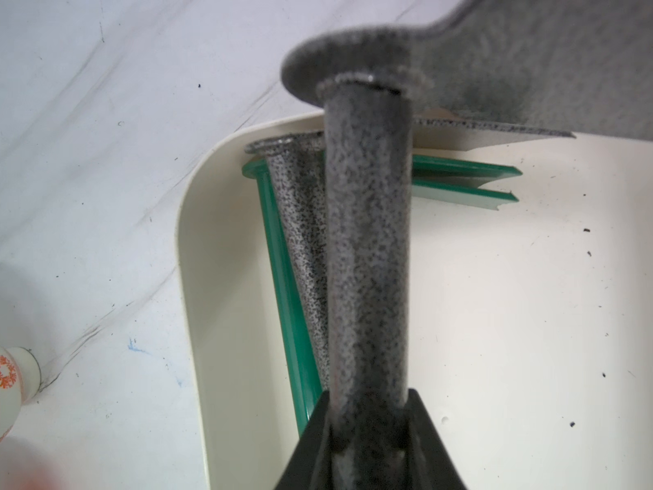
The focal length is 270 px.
**Quick one: depth of point x=477, y=172 in mm?**
Roughly 143 millimetres.

**For point x=225, y=90 and point x=440, y=215, which is farther from the camera?**
Point x=225, y=90.

**Distance between point x=477, y=172 and point x=45, y=315 please
In mm, please.**
Roughly 370 millimetres.

**Identify the one closer to the camera: point x=45, y=315 or point x=451, y=435.**
Point x=451, y=435.

**which one closer to camera, point x=577, y=317 or point x=184, y=376?**
Point x=577, y=317.

**distance point x=184, y=376 and point x=577, y=317
In mm, please.**
Roughly 292 millimetres.

**How long would a straight line from point x=451, y=435 to point x=225, y=90 be in mm?**
Roughly 283 millimetres.

